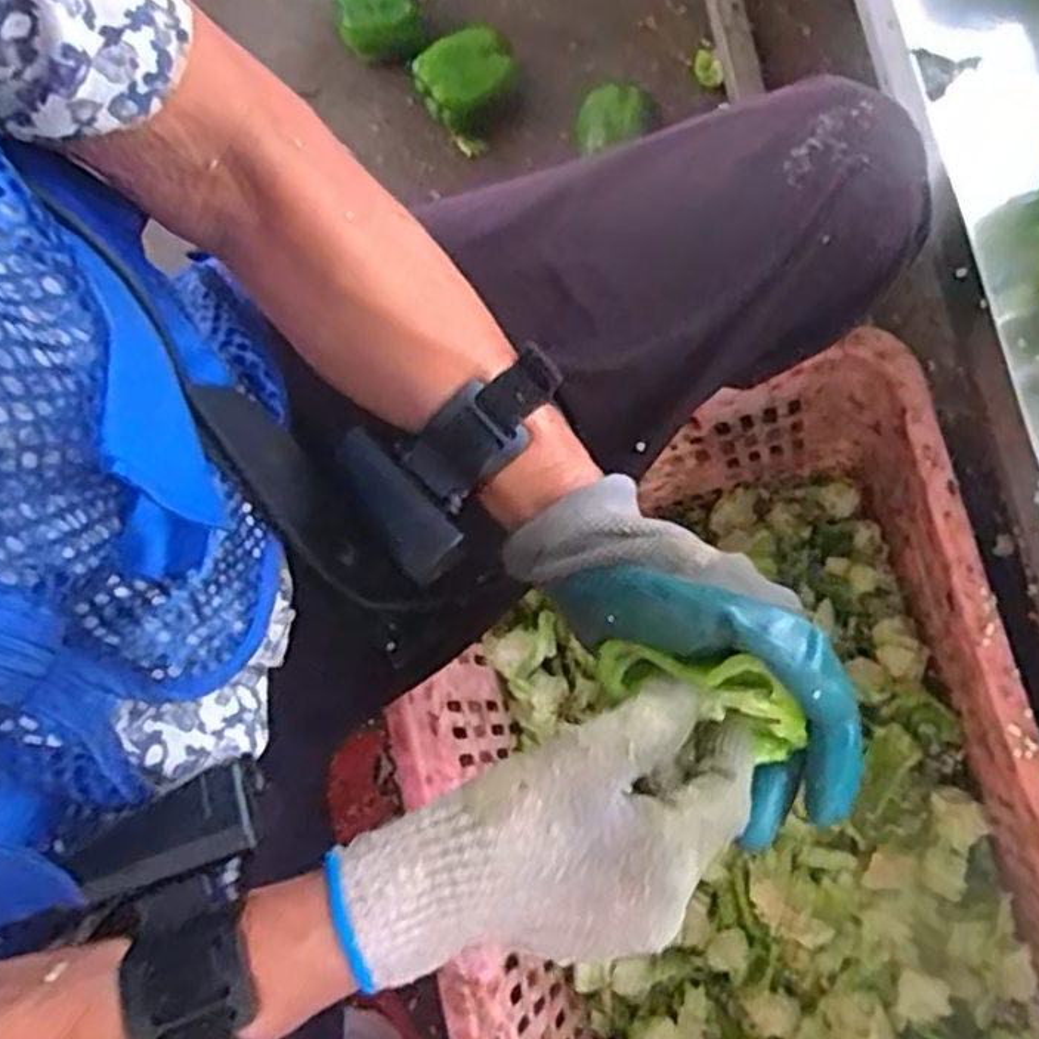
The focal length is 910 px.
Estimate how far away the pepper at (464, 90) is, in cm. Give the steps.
Edges: (411, 62), (484, 145)
Physical span ≈ 10.6 cm
Span in pixels = √((484 - 411)² + (145 - 62)²) = 111 px
Distance from the camera = focal length · physical span / span in pixels = 910 · 10.6 / 111 = 86.9 cm
